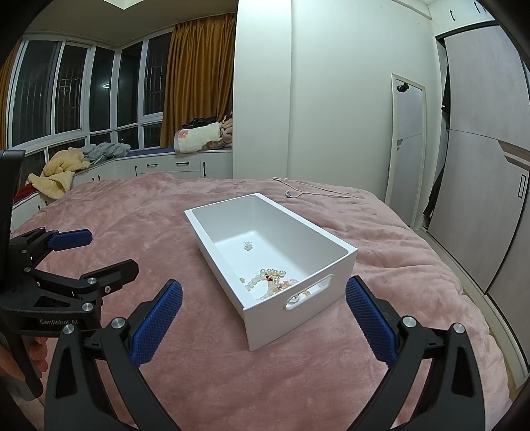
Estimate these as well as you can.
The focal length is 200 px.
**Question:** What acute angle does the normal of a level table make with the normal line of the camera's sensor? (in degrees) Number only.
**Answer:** 65

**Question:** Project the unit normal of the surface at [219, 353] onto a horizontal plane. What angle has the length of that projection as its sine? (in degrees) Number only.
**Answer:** 0

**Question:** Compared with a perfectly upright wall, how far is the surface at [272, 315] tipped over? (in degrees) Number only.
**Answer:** 2

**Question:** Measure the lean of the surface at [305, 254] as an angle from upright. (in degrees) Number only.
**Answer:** 4

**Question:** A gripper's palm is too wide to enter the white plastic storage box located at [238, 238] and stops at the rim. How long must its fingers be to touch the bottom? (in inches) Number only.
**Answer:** 3.8

